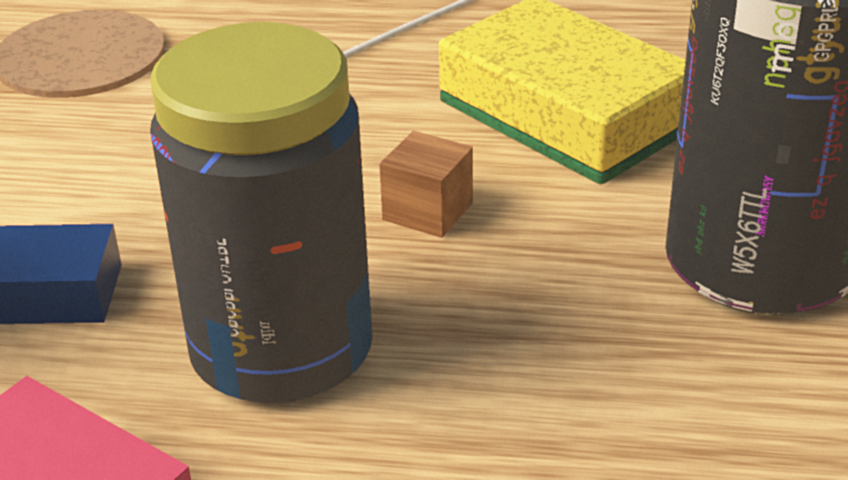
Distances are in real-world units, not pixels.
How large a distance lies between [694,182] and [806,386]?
8.4 centimetres

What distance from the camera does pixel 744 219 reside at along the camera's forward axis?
0.478 metres

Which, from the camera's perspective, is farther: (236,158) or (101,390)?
(101,390)

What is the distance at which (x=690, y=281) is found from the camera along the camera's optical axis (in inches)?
20.13

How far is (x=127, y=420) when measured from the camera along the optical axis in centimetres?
46.9

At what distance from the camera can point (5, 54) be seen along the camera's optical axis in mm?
679

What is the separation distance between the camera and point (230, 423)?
467 mm

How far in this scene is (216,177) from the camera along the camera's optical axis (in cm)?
41.0

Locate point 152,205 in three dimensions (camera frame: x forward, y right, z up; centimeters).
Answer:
(57.5, -11.8, 1.5)

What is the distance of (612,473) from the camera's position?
1.456 feet

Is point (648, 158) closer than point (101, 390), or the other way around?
point (101, 390)

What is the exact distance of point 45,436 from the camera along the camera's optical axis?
0.420 m

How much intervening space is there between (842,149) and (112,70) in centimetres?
36.8

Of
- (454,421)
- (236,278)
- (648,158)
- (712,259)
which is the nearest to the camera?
(236,278)

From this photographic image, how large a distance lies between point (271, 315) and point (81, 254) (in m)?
0.110

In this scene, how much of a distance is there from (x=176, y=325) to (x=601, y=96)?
207 millimetres

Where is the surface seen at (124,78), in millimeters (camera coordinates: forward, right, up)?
(657, -148, 80)
